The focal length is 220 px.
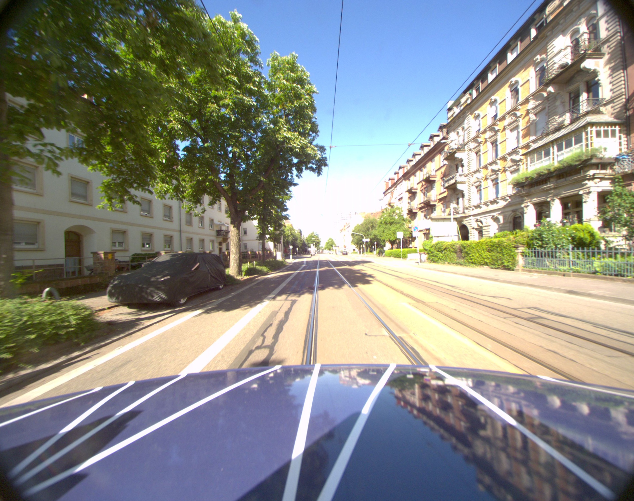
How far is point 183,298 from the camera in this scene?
7.01 metres

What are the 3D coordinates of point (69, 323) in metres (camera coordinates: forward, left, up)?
(4.04, 4.52, -1.28)

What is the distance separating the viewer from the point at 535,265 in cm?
1136

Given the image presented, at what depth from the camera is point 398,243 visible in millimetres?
41984

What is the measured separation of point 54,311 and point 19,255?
12212 mm

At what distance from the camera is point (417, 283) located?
1073cm

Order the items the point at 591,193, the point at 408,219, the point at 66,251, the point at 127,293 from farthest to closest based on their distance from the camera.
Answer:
the point at 408,219
the point at 66,251
the point at 591,193
the point at 127,293

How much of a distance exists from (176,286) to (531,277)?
1516 cm

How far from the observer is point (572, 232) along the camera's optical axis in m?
11.9

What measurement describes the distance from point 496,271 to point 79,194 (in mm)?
26692

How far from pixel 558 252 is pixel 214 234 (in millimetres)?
33997

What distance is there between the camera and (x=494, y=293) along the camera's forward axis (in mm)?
8072

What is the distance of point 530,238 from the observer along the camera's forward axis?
468 inches

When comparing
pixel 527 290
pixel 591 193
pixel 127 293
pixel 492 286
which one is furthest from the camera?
pixel 591 193

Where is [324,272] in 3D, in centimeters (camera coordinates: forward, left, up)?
(1689, -51, -148)

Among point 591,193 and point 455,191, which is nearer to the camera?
point 591,193

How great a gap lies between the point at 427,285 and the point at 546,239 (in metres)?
6.72

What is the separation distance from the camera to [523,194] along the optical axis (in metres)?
15.8

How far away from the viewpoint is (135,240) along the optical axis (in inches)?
719

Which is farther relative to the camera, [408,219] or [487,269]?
[408,219]

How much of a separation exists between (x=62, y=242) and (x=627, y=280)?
26907mm

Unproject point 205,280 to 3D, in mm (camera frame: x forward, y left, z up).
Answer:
(8331, 4215, -1014)

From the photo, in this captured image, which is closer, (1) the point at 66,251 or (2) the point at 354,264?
(1) the point at 66,251
